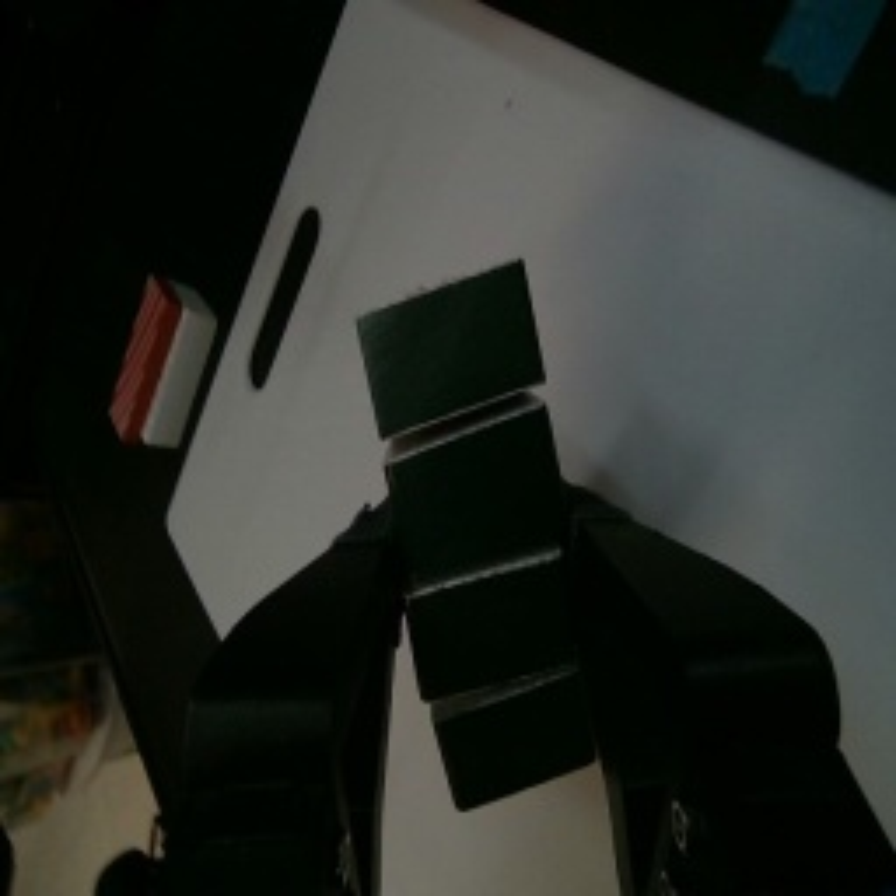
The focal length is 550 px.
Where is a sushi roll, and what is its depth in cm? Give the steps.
Location: (456, 351)
Edge pixels: (370, 377), (532, 321)
Size in pixels = √((532 - 370)² + (377 - 321)²) = 171 px
Actual size ≈ 3.4 cm
Depth = focal length · actual size / size in pixels = 550 · 3.4 / 171 = 10.9 cm
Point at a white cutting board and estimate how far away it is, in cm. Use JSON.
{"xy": [666, 316], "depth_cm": 18.2}
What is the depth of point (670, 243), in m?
0.184
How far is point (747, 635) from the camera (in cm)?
7.5
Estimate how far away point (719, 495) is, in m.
0.168
